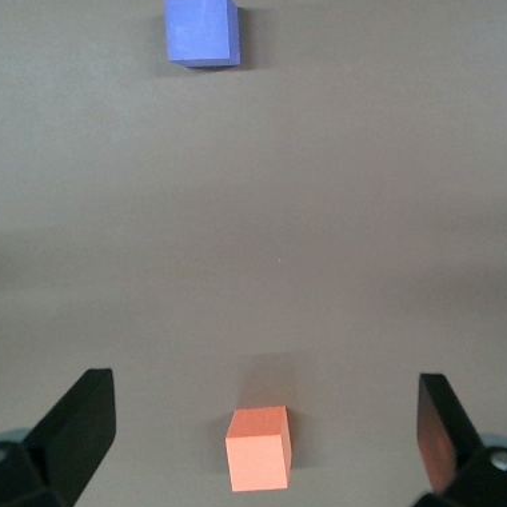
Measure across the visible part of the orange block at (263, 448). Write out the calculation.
Actual size ≈ 7.1 cm
Edges: (226, 451), (291, 447)
Apparent size = sqrt((291 - 226)^2 + (451 - 447)^2) = 65 px
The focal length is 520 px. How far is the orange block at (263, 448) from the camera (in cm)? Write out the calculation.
Depth = focal length * actual size / apparent size = 520 * 7.1 / 65 = 56.8 cm
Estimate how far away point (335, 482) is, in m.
0.61
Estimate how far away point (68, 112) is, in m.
0.56
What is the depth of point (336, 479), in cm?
60.8
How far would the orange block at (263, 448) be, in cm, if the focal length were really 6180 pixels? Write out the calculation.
Depth = focal length * actual size / apparent size = 6180 * 7.1 / 65 = 675.0 cm
